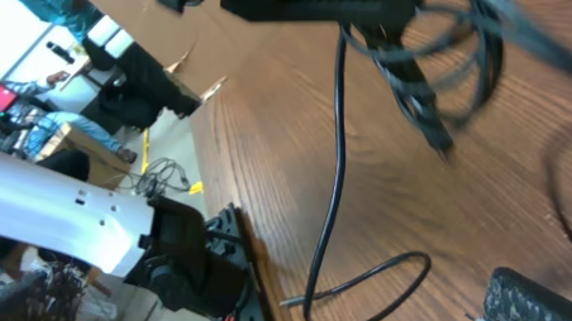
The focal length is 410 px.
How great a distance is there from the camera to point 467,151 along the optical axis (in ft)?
1.38

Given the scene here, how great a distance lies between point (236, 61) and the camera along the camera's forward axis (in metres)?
0.93

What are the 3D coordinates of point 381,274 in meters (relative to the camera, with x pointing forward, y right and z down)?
(0.406, 0.093, 0.111)

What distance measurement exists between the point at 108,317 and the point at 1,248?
2.665 feet

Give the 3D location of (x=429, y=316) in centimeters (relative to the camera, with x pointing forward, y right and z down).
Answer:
(35.5, 12.2, 13.2)

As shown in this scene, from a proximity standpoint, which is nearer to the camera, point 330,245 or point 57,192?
point 57,192

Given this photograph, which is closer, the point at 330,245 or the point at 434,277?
the point at 434,277

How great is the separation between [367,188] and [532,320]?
0.40 meters

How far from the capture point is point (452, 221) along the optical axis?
0.39 metres

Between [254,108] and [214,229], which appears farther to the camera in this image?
[254,108]

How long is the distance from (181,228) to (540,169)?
1.105ft

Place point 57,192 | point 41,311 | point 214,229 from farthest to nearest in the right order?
point 214,229 > point 57,192 > point 41,311

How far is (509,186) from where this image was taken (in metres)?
0.37

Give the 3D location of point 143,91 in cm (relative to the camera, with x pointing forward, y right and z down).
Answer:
(357.6, -125.1, -60.8)

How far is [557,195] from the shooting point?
340mm

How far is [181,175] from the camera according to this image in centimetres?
287.4

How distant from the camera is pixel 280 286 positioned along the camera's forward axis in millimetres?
483

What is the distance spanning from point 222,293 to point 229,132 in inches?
15.39

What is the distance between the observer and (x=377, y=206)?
0.46 metres

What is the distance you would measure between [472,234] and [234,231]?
30.3 cm

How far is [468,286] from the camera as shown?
347 mm

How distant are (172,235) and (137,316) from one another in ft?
6.53

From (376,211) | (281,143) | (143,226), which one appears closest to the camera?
(143,226)
